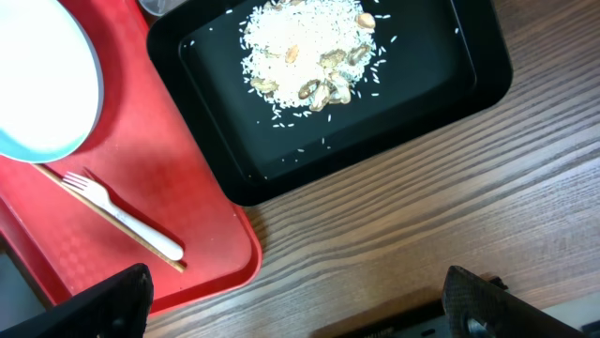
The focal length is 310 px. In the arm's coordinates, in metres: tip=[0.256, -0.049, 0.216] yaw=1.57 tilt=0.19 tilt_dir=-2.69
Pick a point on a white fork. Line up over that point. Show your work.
White fork: pixel (86, 187)
Spot straight below the gripper: (316, 146)
Error right in the image ≈ -0.265 m
Error up in the image ≈ -0.054 m
Image right, in the arm's axes = (cos(yaw), sin(yaw)) = (cos(1.57), sin(1.57)) = (0.001, 1.000)
Image up, in the arm's axes = (-sin(yaw), cos(yaw)) = (-1.000, 0.001)
Move = error right × image right + error up × image up = -0.265 × (0.001, 1.000) + (-0.054) × (-1.000, 0.001) = (0.054, -0.265) m
Goal = tip + move = (0.256, -0.049) + (0.054, -0.265) = (0.310, -0.314) m
Distance to move = √(0.054² + (-0.265)²) = 0.270 m
Lined up already (within 0.02 m)? 0.270 ≥ 0.02, so no
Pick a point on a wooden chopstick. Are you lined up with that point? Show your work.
Wooden chopstick: pixel (40, 167)
Spot straight below the gripper: (316, 146)
Error right in the image ≈ -0.319 m
Error up in the image ≈ -0.032 m
Image right, in the arm's axes = (cos(yaw), sin(yaw)) = (cos(1.57), sin(1.57)) = (0.001, 1.000)
Image up, in the arm's axes = (-sin(yaw), cos(yaw)) = (-1.000, 0.001)
Move = error right × image right + error up × image up = -0.319 × (0.001, 1.000) + (-0.032) × (-1.000, 0.001) = (0.032, -0.319) m
Goal = tip + move = (0.256, -0.049) + (0.032, -0.319) = (0.288, -0.368) m
Distance to move = √(0.032² + (-0.319)²) = 0.321 m
Lined up (within 0.02 m)? 0.321 ≥ 0.02, so no
